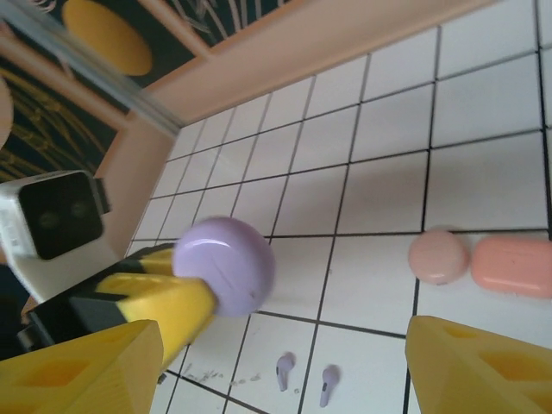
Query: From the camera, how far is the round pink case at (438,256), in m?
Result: Roughly 0.294 m
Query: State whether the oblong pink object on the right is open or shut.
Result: The oblong pink object looks shut.
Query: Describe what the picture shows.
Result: A yellow and black robotic gripper is at a rounded light purple object above a white tiled surface, where two small purple earbuds, a round pink object and an oblong pink object are lying.
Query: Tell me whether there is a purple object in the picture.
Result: Yes, there is a rounded light purple object in the picture.
